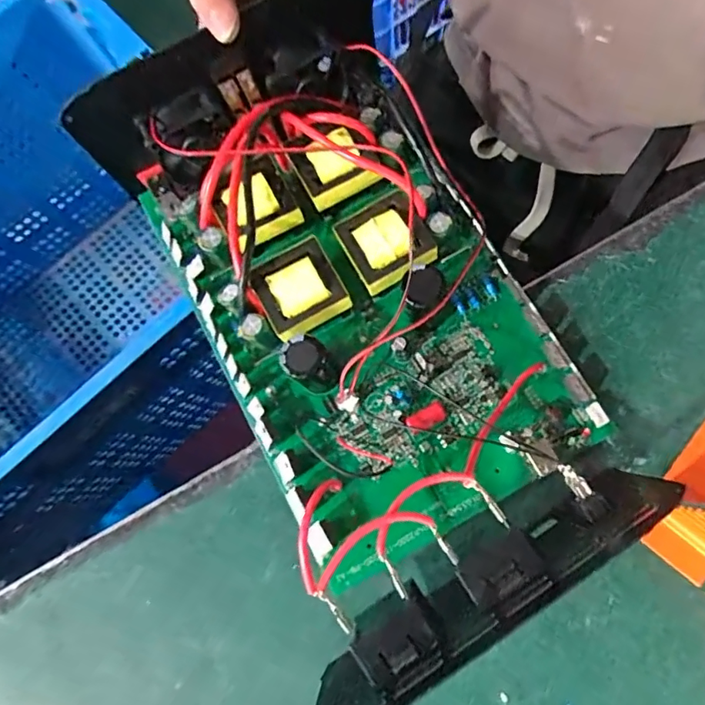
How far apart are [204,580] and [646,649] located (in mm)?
248

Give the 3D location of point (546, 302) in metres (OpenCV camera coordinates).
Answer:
(0.121, -0.029, 0.298)

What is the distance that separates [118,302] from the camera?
0.83 meters

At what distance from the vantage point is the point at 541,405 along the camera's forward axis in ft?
0.91

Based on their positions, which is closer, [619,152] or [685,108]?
[685,108]

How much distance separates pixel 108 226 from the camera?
2.835ft

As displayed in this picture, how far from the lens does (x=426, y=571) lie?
268 mm

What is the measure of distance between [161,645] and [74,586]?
61 mm

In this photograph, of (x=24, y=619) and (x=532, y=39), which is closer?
(x=24, y=619)

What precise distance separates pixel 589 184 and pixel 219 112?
0.32m

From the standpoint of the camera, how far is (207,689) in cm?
27.2

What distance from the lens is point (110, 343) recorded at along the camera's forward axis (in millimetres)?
833

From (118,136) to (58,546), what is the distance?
59.8cm

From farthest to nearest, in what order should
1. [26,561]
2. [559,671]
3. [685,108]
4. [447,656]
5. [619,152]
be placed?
[26,561]
[619,152]
[685,108]
[559,671]
[447,656]

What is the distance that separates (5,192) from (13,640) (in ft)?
2.10

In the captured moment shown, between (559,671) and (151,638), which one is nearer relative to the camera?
(559,671)

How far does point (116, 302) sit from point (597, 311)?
0.75 meters

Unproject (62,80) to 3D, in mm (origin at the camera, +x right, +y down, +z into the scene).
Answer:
(-348, -330, 681)

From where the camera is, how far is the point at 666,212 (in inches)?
11.88

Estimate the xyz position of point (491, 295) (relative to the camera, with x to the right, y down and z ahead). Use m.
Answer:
(0.087, -0.033, 0.301)

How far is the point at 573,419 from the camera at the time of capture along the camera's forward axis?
0.27 meters

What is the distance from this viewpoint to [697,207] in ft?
0.98

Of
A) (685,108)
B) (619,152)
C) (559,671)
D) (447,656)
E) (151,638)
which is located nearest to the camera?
(447,656)
